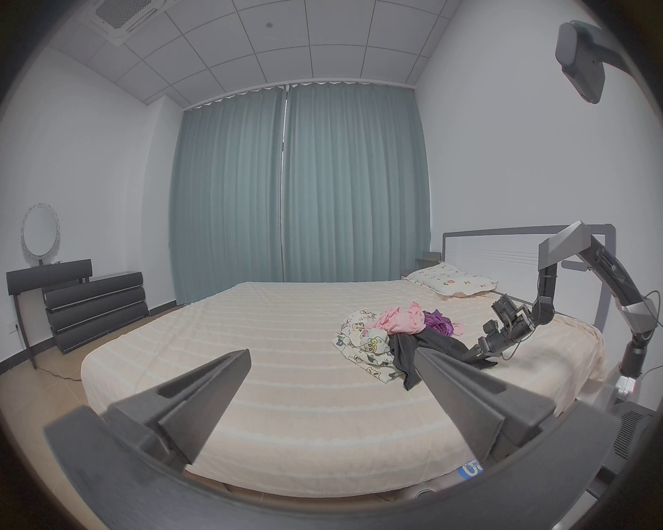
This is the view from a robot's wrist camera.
So how far is point [221, 146] from point [245, 115]? Give it in centimeters. No need to be exact. Don't use digits.

Fifty-one centimetres

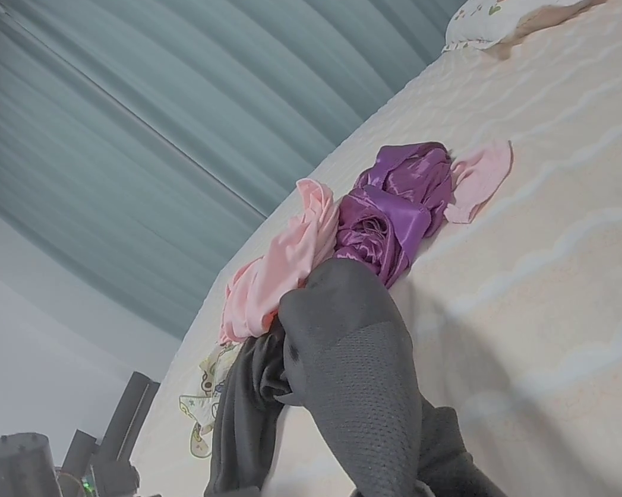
So how far is point [507, 297] from point [621, 369]? Give it in centimeters. No need to be exact. Don't use digits.

Eight centimetres

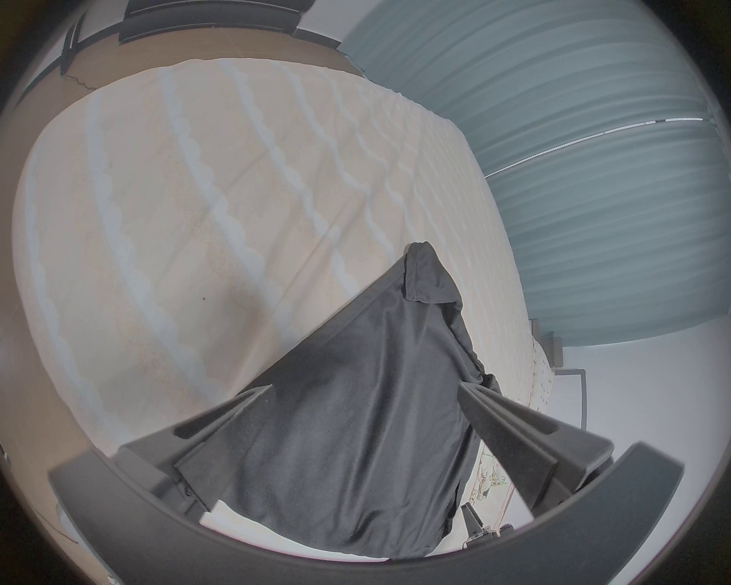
So how far is point [295, 195] from point [267, 289]? Give it in centimeters. No need to be exact. Don't use digits.

Nine centimetres

